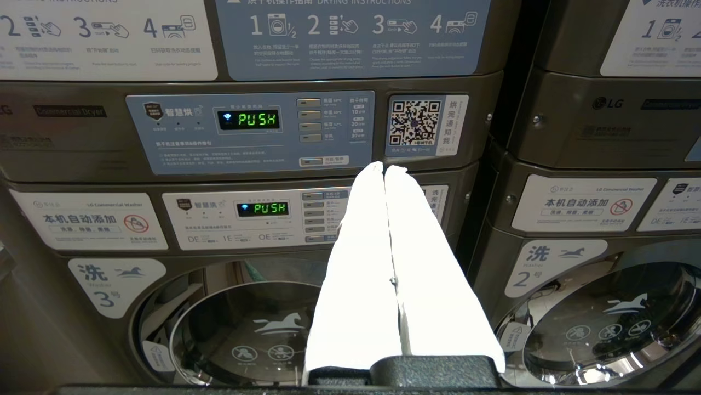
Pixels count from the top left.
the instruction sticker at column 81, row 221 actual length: 0.196 m
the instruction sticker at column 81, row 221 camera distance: 0.516 m
